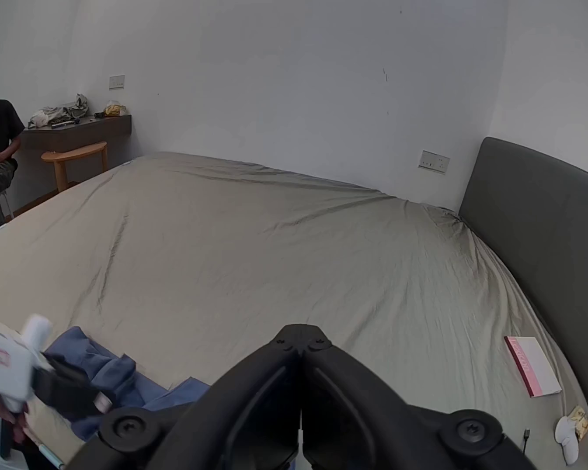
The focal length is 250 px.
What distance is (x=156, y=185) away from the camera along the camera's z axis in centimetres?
98.5

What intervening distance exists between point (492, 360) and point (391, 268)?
40.4 centimetres

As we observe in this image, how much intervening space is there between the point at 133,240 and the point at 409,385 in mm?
790

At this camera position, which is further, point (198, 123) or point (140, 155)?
point (140, 155)

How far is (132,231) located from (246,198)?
1.549 feet

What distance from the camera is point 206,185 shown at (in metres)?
1.064

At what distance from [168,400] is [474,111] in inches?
66.22

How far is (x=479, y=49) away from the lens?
0.839 meters

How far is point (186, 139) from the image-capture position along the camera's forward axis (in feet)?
4.662

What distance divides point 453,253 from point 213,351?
91.7 cm

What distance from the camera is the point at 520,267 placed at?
2.261 feet

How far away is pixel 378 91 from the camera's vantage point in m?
1.106

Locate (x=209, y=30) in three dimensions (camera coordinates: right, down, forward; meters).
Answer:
(-0.513, -1.180, 1.062)

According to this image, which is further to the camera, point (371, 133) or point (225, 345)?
point (371, 133)

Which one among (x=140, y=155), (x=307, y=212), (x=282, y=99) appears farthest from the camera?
(x=140, y=155)

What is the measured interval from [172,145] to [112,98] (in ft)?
2.330

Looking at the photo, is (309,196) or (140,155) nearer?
(309,196)

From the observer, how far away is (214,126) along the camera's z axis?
135.2cm

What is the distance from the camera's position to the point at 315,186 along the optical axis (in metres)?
1.248

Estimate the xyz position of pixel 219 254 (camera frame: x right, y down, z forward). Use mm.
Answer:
(-208, 54, 670)

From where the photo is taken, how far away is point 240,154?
141.4cm

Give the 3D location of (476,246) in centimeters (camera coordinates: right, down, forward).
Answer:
(83.3, 6.1, 93.3)

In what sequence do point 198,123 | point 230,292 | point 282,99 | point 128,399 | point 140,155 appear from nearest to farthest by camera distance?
point 128,399 < point 230,292 < point 282,99 < point 198,123 < point 140,155
